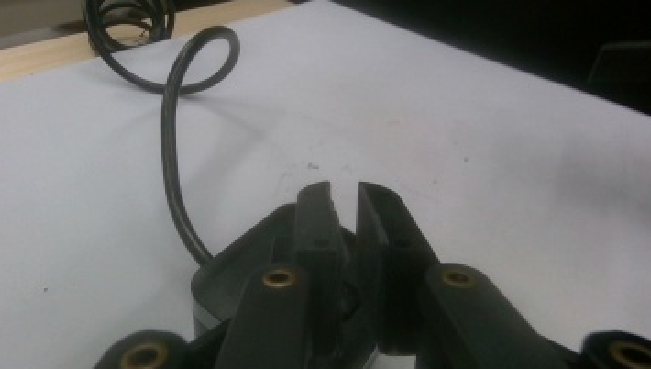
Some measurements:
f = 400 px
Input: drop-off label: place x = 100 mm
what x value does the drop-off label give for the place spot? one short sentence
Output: The label gives a place x of 100 mm.
Input: What's the depth of the coil at x=121, y=2 in this frame? Round it. Tell me briefly.
Output: Maybe 0.39 metres.
Input: Depth to pixel x=110, y=246, please. Round it. Tell me briefly.
Output: Roughly 0.19 metres.
Input: How far from the spot at x=228, y=265 is the coil at x=121, y=2? Round it. Tell me briefly.
Output: About 0.37 metres.
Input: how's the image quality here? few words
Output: Soft, a bit grainy and dim
Input: The spot at x=228, y=265 vs pixel x=369, y=89: is the first one nearer the camera?
Output: yes
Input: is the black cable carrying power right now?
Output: Can't tell from a photo whether the cable is live.
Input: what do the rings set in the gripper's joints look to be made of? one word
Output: Brass
